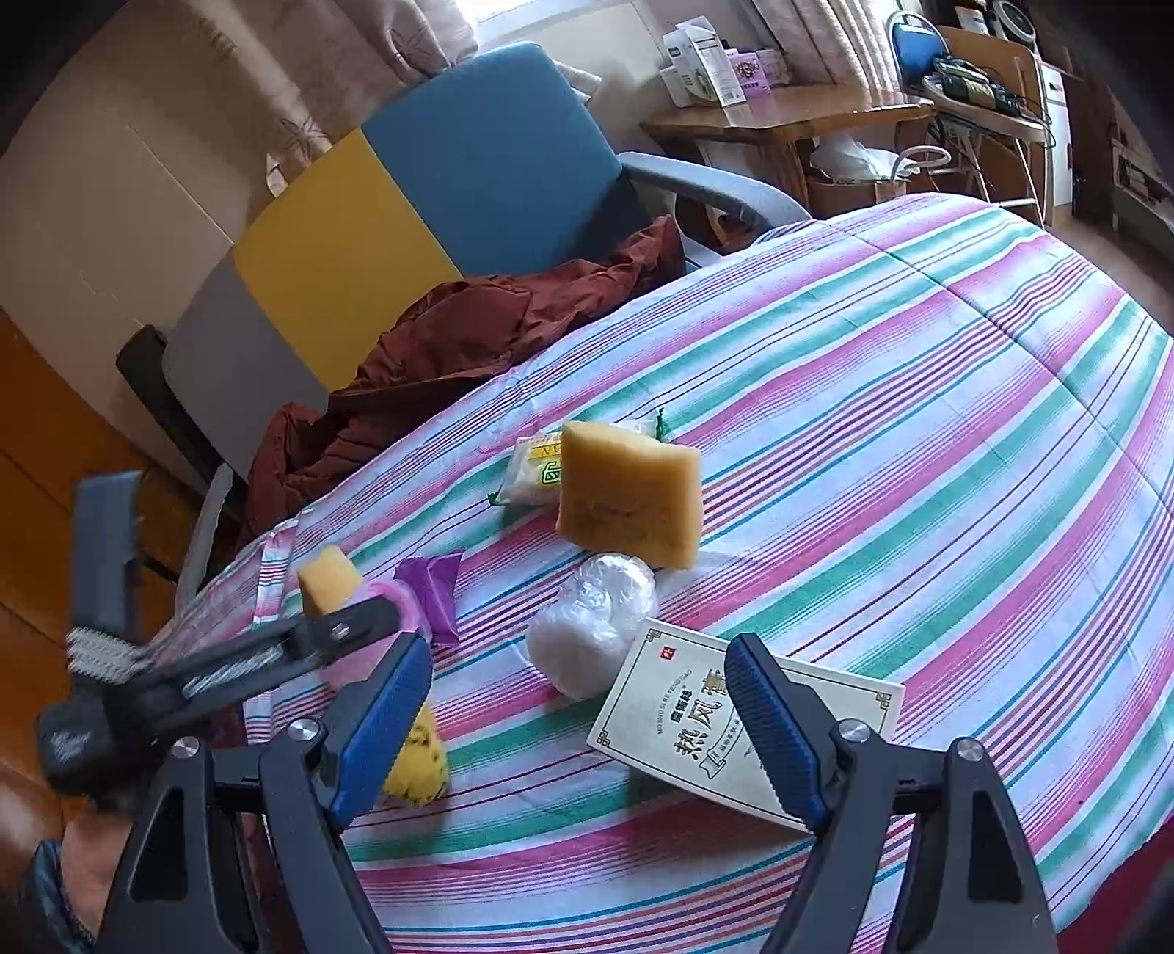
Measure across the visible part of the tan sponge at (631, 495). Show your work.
Actual span ≈ 6.7 cm
Endpoints: (561, 490), (701, 500)
Apparent span = √((701 − 561)² + (500 − 490)²) = 140 px
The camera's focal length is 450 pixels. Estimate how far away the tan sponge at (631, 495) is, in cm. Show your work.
Distance from the camera = focal length × actual span / apparent span = 450 × 6.7 / 140 = 21.5 cm
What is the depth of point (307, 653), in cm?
13.7
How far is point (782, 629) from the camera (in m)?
0.179
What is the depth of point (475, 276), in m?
0.756
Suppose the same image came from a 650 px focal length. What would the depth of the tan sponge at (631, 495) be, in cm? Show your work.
Distance from the camera = focal length × actual span / apparent span = 650 × 6.7 / 140 = 31.1 cm
